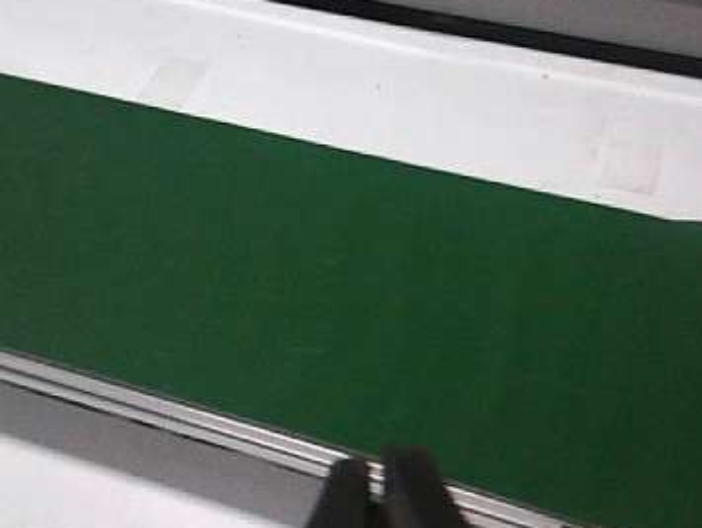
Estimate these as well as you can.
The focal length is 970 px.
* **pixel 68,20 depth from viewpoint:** 645 mm
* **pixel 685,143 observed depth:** 544 mm
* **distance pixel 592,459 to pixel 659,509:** 27 mm
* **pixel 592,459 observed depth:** 337 mm
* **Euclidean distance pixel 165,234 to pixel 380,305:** 101 mm
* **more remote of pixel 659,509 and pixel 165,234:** Pixel 165,234
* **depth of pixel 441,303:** 385 mm
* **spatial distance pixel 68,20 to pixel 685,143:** 397 mm
